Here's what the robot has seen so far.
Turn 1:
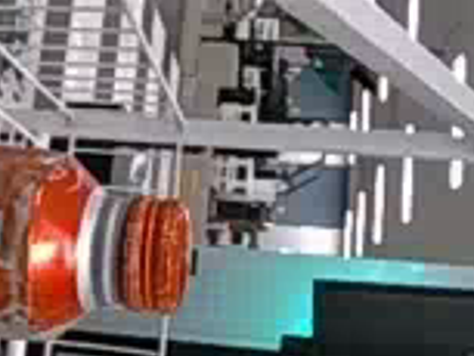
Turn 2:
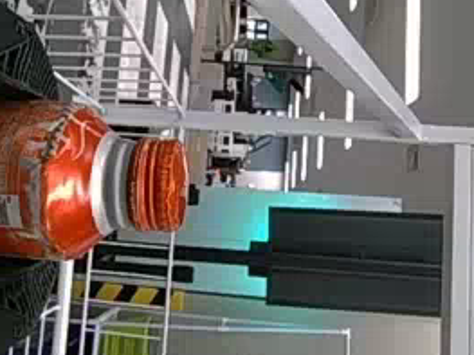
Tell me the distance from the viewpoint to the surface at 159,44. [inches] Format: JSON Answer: {"result_in": 167.5}
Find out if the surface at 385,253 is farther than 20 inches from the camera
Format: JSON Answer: {"result": true}
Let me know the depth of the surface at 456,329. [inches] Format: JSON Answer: {"result_in": 13.5}
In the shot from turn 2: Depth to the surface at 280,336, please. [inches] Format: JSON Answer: {"result_in": 76.6}
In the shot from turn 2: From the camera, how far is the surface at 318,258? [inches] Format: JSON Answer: {"result_in": 49.9}
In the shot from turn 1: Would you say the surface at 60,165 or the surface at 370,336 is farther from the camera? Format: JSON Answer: {"result": "surface at 370,336"}
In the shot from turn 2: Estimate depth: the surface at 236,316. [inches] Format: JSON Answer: {"result_in": 77.4}
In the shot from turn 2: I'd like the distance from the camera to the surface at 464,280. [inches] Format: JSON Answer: {"result_in": 13.6}
